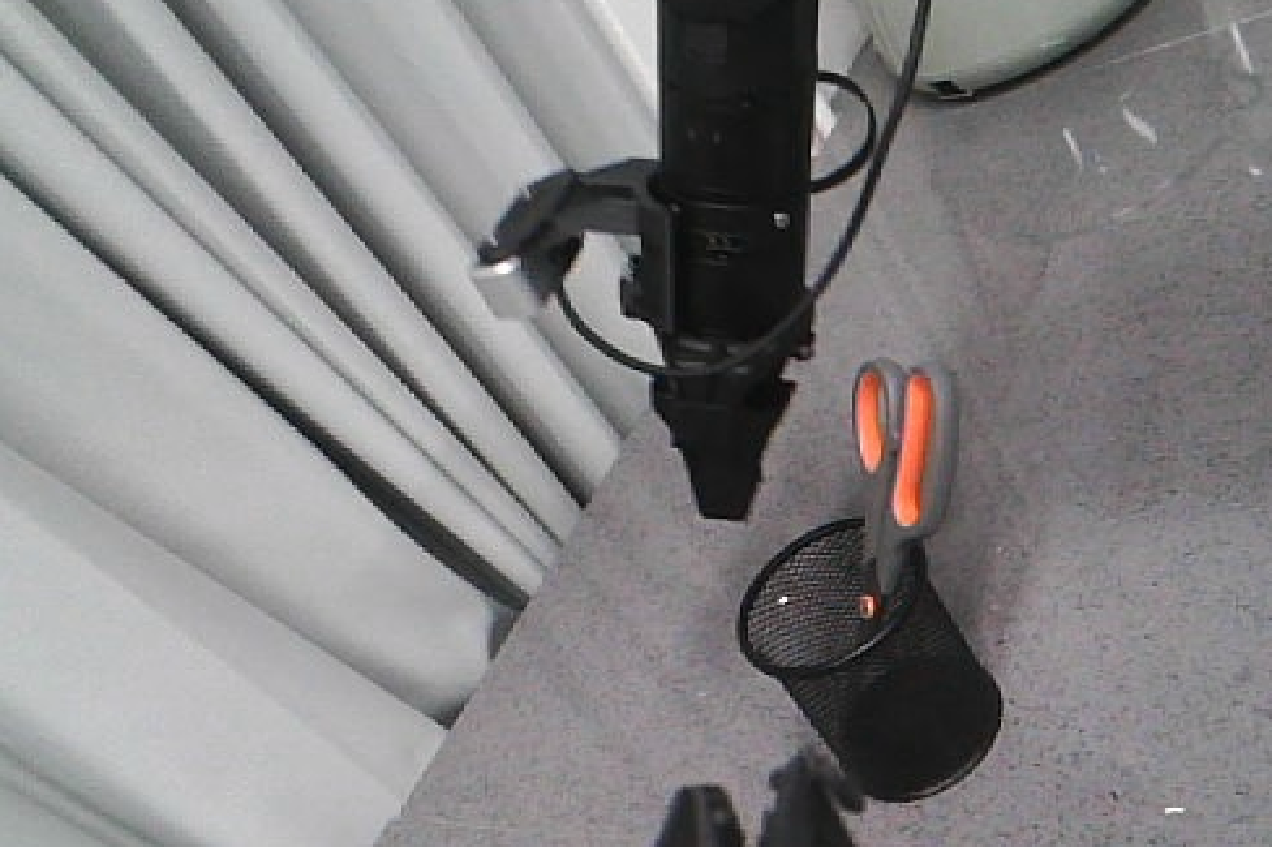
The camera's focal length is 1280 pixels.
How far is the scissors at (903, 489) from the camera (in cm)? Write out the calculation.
Physical span ≈ 3.7 cm
Edges: (866, 489), (950, 489)
Span in the image = 950 − 866 = 84 px
Depth = focal length × physical span ÷ span in the image = 1280 × 3.7 ÷ 84 = 56.4 cm
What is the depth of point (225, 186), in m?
0.730
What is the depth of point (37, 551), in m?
0.590
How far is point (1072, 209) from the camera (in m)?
0.851
